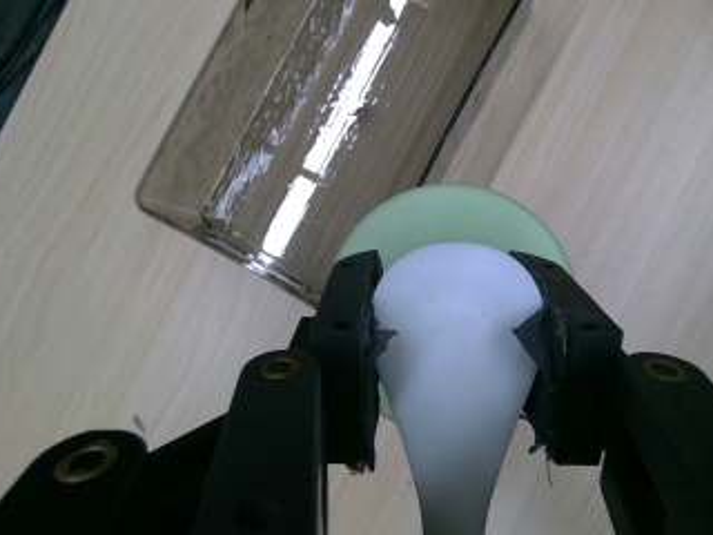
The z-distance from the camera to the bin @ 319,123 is 0.367 m.
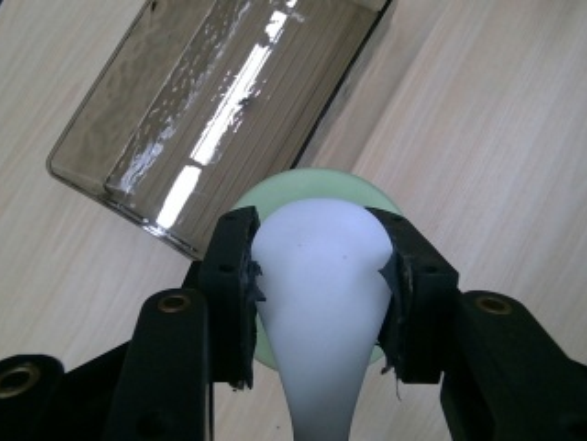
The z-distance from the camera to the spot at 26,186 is 0.347 m.
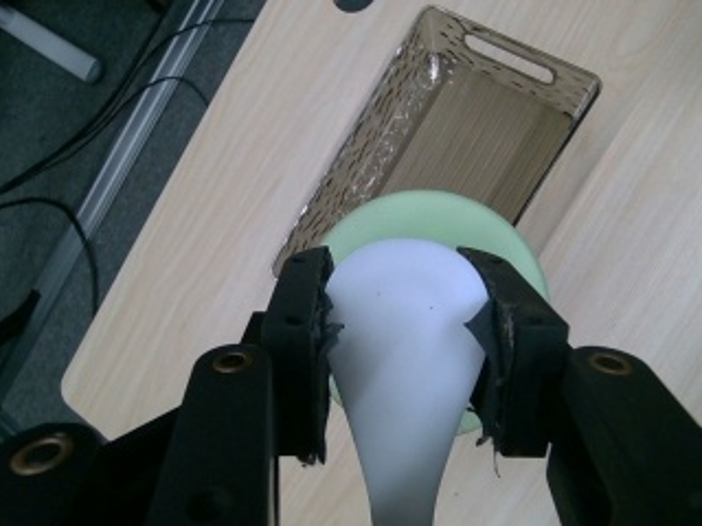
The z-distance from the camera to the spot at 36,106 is 1.348 m.
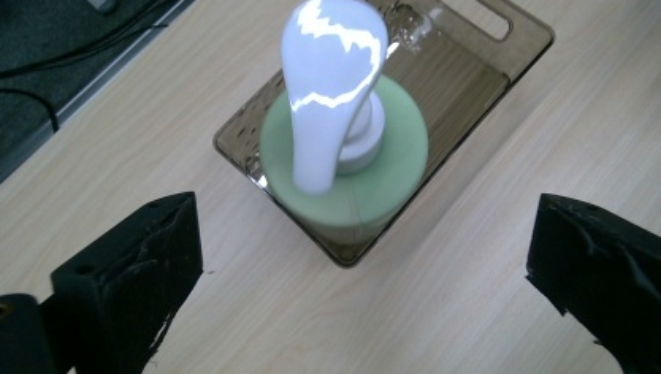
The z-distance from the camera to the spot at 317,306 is 0.325 m.
